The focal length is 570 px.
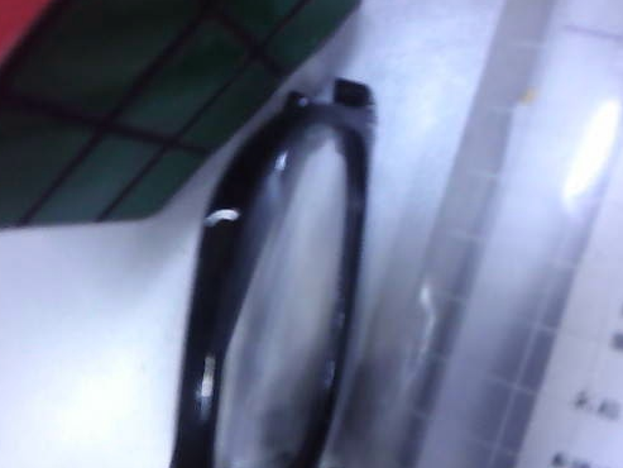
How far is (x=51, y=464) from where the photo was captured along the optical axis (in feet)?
0.390

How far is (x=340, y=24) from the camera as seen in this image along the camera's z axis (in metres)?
0.101

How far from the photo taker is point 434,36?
3.86 inches

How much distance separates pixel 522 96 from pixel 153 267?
0.073 m

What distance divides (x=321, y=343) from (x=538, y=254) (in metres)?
0.040

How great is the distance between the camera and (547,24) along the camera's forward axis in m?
0.092

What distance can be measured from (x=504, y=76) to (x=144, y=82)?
2.22 inches

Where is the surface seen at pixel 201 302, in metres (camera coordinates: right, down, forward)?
(-0.014, 0.009, 0.073)

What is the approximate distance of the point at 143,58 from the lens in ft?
0.229

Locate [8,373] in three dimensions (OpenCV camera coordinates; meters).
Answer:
(-0.063, 0.029, 0.120)

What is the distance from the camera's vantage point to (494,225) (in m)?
0.095

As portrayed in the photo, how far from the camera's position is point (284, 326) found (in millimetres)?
104

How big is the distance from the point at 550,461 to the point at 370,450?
0.030 meters

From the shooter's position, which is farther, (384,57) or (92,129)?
(384,57)

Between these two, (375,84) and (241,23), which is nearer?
(241,23)

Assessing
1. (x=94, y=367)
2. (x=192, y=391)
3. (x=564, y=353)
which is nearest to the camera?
(x=192, y=391)

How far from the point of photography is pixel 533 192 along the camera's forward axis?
0.093 metres

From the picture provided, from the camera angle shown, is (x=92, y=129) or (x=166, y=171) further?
(x=166, y=171)

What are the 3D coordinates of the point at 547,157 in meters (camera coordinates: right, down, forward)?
(0.038, -0.012, 0.092)

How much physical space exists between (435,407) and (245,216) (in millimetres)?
50

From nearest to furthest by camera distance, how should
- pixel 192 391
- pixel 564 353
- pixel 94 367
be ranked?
pixel 192 391 → pixel 564 353 → pixel 94 367

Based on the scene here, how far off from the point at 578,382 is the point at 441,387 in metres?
0.022

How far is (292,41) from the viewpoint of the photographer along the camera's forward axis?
0.307 ft
